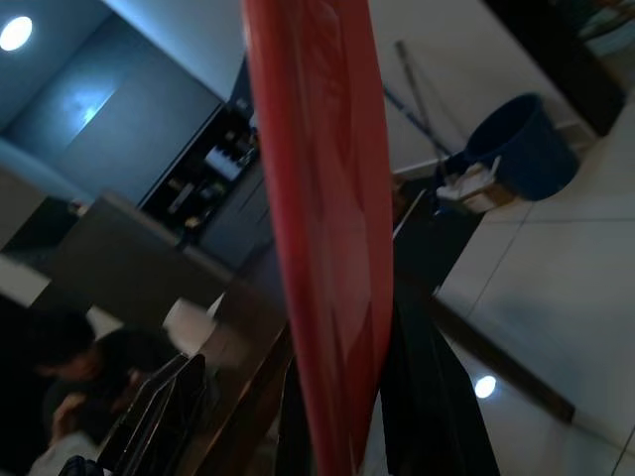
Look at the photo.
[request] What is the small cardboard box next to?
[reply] a dark blue bucket
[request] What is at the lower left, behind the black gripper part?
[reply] a person
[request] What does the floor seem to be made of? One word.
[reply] tile
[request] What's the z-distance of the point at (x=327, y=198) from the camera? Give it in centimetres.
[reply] 6.5
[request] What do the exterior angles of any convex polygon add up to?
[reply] 360 degrees
